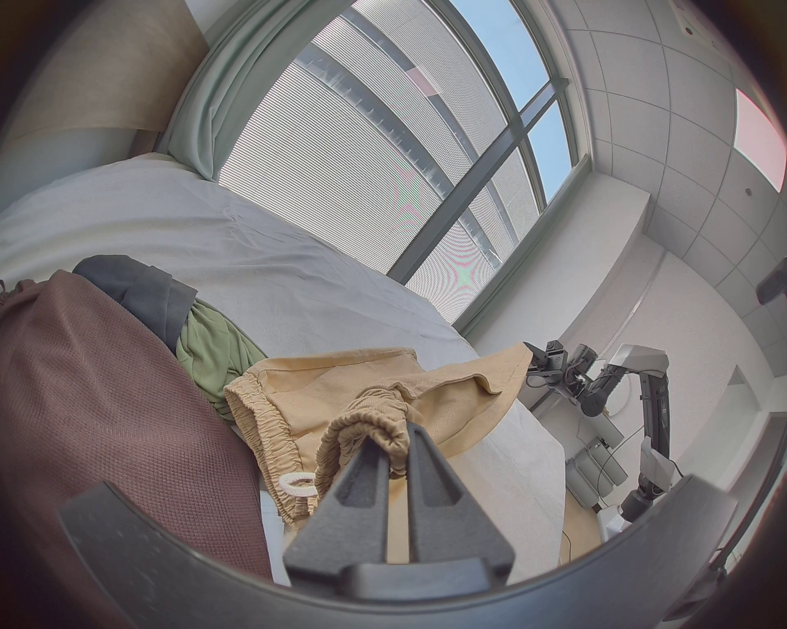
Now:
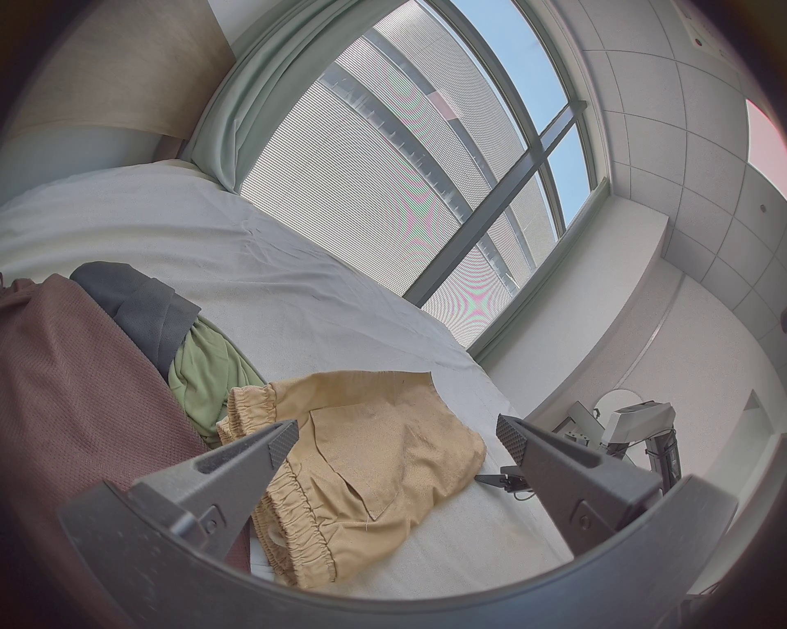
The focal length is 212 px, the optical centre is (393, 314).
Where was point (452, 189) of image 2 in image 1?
[433, 166]
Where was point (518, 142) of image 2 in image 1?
[498, 118]
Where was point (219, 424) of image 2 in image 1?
[226, 389]
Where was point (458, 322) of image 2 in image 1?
[446, 295]
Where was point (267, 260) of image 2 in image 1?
[252, 244]
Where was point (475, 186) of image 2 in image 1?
[457, 162]
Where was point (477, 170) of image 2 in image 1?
[458, 145]
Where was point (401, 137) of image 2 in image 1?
[380, 114]
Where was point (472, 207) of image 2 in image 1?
[454, 182]
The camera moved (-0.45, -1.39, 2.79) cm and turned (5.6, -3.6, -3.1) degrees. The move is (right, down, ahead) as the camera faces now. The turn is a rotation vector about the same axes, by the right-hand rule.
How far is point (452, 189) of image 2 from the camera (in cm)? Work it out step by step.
Match in image 1: (433, 166)
Lens distortion: too large to triangulate
Depth by eye ~ 125.3 cm
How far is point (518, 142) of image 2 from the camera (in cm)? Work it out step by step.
Match in image 1: (498, 118)
Lens distortion: too large to triangulate
Depth by eye ~ 119.3 cm
